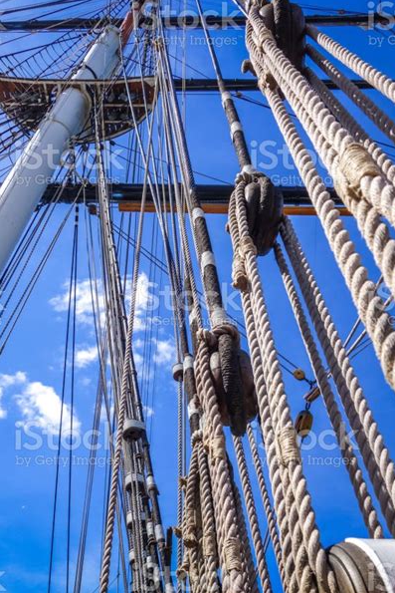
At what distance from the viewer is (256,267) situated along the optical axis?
2.03 m

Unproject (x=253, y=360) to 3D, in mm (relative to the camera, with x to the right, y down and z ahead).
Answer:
(172, 196, 1814)

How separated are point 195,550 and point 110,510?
0.40 metres

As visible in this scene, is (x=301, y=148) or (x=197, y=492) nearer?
(x=301, y=148)

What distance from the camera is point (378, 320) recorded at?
1.06m

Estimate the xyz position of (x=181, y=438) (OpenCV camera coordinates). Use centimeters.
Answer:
(-10, 91, 378)

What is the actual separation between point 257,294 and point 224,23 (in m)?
10.1

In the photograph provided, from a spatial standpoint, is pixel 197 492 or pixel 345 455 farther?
pixel 197 492

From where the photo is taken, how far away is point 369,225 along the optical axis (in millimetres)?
1143

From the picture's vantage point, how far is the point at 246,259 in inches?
81.9

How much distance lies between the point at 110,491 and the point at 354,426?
99cm

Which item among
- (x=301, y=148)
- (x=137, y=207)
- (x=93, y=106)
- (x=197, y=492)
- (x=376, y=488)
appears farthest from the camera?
(x=137, y=207)

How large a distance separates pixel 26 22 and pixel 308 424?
29.2ft

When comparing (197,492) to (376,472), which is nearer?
(376,472)

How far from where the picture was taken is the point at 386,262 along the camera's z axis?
3.41ft

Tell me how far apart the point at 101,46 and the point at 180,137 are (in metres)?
5.24

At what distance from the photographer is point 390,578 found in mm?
935

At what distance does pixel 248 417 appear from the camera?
2158 mm

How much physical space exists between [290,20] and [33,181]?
2.93 metres

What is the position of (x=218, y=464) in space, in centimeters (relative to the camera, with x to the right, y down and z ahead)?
(7, 54, 189)

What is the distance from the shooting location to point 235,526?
5.67 feet

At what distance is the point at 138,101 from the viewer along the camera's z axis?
28.9ft

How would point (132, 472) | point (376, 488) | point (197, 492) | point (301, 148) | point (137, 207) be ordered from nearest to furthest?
point (376, 488), point (301, 148), point (197, 492), point (132, 472), point (137, 207)
